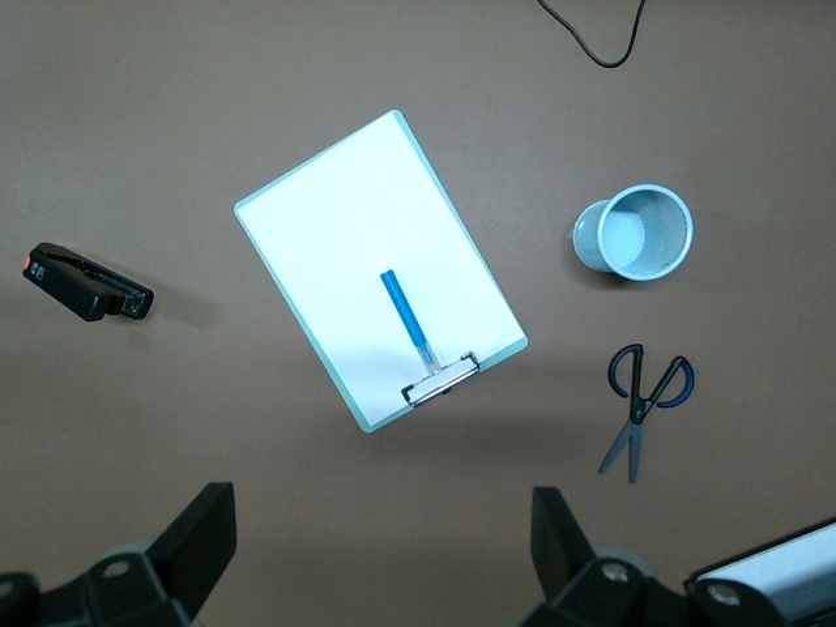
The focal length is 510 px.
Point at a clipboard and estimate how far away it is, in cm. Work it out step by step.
Location: (363, 209)
Endpoints: (298, 319), (463, 226)
Span in the image = √((463 - 298)² + (319 - 226)²) = 189 px
Physical span ≈ 22.1 cm
Depth = focal length × physical span / span in the image = 510 × 22.1 / 189 = 59.6 cm
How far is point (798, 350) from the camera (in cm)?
57.4
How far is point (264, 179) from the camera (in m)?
0.58
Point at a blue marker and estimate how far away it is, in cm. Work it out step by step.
Location: (399, 299)
Endpoints: (385, 272), (435, 371)
Span in the image = √((435 - 385)² + (371 - 272)²) = 111 px
Physical span ≈ 12.9 cm
Depth = focal length × physical span / span in the image = 510 × 12.9 / 111 = 59.3 cm
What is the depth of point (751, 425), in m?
0.58
